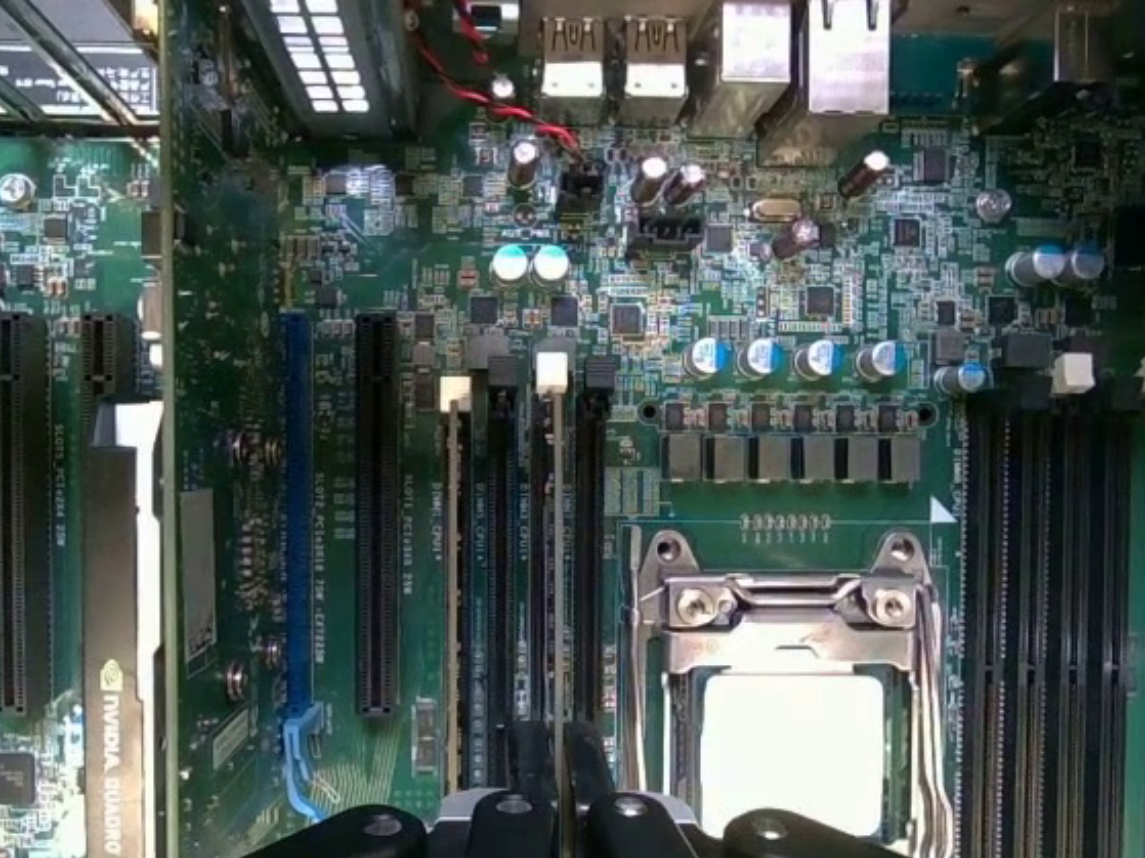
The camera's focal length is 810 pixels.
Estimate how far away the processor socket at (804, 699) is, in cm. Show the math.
Real size ≈ 6.6 cm
Edges: (666, 699), (941, 699)
Size in the image = 941 - 666 = 275 px
Distance = focal length · real size / size in the image = 810 · 6.6 / 275 = 19.4 cm
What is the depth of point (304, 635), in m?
0.18
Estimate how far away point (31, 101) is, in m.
0.17
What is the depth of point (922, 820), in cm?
18.8
